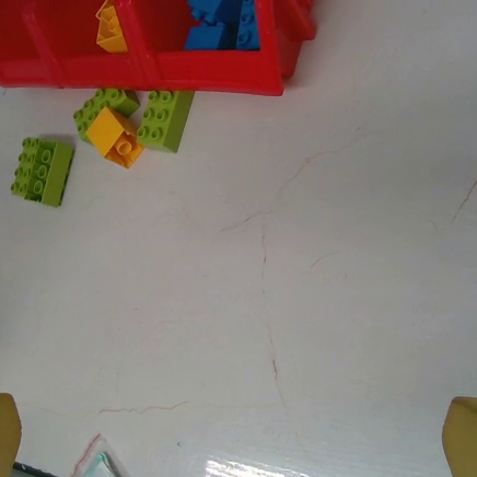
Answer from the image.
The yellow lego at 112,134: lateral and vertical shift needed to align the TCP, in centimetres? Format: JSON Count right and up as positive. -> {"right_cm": -10.2, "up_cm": 0.5}
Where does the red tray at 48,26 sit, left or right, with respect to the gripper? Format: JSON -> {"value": "left"}
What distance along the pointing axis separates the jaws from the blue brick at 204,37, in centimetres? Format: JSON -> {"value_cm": 29.4}
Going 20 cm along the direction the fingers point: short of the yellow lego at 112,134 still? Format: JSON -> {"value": true}
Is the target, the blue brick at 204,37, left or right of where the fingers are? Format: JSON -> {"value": "left"}
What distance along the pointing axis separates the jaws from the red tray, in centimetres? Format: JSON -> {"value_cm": 35.1}
